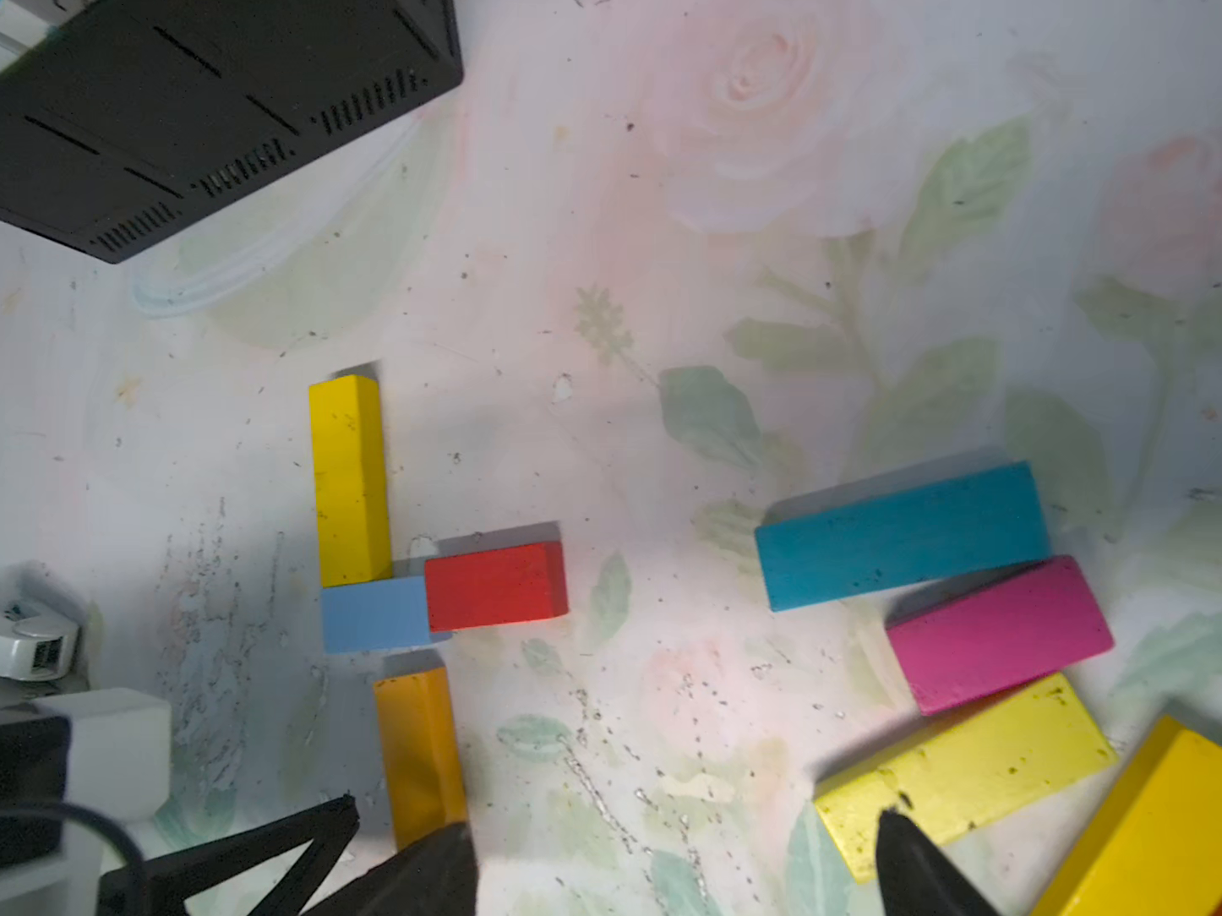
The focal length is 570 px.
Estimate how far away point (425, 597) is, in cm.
24.7
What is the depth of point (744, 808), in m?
0.218
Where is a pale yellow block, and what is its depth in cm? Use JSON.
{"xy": [966, 771], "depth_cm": 18.3}
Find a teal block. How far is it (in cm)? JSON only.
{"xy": [900, 534], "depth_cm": 19.0}
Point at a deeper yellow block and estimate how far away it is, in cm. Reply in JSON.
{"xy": [1155, 850], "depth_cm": 16.7}
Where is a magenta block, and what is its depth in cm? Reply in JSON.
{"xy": [997, 645], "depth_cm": 18.1}
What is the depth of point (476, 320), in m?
0.261
